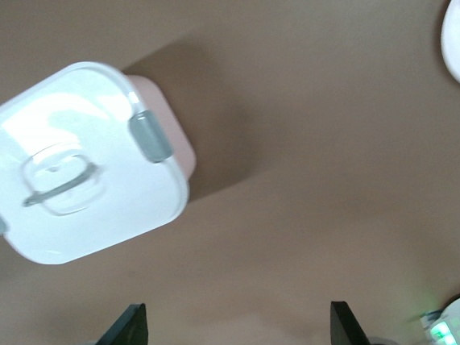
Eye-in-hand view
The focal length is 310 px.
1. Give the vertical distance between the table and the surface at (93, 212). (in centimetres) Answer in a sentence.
It's 14.7 cm up.
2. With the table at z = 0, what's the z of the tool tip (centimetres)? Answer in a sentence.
The drop is 41.2 cm.
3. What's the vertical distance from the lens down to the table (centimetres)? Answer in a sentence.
It's 53.3 cm up.
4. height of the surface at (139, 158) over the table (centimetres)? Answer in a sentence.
Its height is 15.1 cm.
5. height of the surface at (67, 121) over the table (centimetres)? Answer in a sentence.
Its height is 14.8 cm.
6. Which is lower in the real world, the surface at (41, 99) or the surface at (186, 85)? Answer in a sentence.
The surface at (186, 85) is lower.
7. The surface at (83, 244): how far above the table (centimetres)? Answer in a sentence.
Its height is 14.5 cm.
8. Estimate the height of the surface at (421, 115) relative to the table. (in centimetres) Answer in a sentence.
Its height is 0.0 cm.
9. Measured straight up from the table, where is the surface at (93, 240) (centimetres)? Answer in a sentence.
Its height is 14.5 cm.
